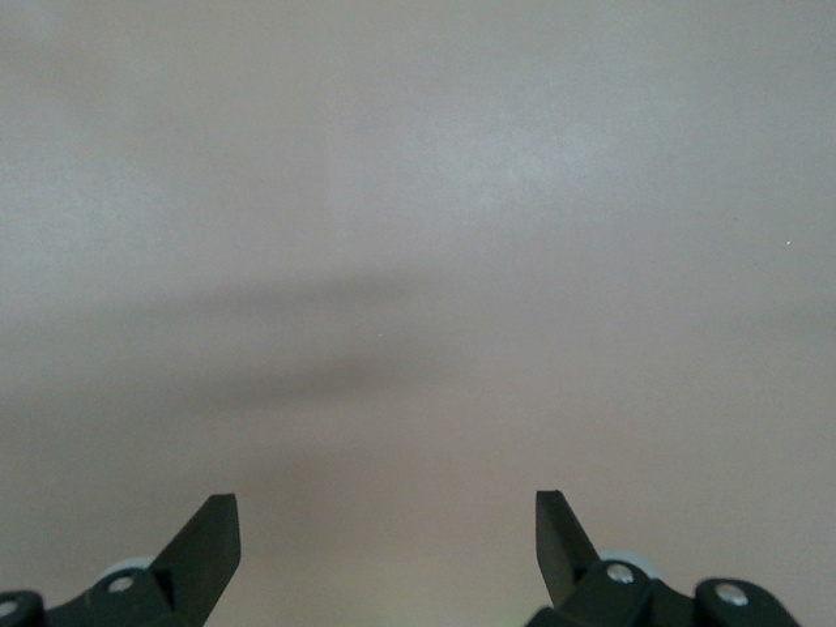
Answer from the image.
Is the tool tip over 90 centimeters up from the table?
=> no
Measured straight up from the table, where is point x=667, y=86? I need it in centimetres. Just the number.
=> 0.0
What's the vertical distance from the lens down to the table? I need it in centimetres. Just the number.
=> 56.9
